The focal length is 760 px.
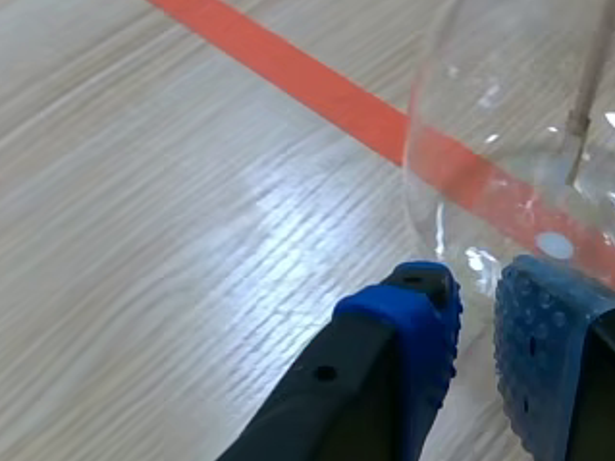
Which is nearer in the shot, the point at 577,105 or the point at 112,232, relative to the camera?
the point at 577,105

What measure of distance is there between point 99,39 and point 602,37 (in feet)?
0.735

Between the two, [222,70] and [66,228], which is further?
[222,70]

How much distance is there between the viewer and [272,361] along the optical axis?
22.4 centimetres

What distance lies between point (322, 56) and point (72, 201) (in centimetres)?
10.7

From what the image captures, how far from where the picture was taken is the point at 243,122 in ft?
0.929

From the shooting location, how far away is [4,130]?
0.965ft

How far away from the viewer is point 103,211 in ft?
0.872

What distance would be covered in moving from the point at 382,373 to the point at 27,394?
157 millimetres

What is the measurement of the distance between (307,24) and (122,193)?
0.104 m

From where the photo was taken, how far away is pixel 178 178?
0.270 metres

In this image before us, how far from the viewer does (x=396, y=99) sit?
0.925 feet

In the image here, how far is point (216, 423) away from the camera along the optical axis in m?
0.214

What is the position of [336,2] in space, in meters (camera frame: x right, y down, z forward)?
(0.013, -0.094, 0.319)

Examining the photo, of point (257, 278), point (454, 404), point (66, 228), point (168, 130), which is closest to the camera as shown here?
point (454, 404)

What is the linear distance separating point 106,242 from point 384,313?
0.167m

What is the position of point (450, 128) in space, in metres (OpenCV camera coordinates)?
(0.033, -0.024, 0.174)

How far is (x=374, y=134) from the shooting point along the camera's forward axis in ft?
0.897

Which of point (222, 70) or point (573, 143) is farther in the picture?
point (222, 70)

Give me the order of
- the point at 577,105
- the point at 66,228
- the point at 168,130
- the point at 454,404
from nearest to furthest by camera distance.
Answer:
the point at 577,105 < the point at 454,404 < the point at 66,228 < the point at 168,130

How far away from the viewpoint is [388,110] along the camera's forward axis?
0.279 meters

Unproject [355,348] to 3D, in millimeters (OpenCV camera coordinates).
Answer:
(7, 16, 101)

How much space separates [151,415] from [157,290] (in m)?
0.042
